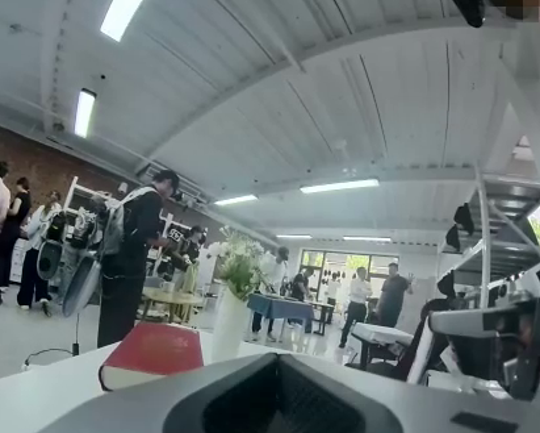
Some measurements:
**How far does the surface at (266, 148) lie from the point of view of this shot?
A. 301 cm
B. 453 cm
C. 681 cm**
A

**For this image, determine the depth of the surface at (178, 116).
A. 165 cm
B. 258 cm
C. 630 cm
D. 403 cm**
B

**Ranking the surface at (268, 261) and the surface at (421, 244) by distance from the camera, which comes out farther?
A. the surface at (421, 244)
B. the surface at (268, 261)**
A

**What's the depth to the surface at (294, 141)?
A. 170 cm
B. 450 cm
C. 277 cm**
C

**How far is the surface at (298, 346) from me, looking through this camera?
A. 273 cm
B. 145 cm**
A

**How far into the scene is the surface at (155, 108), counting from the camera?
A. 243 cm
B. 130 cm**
A

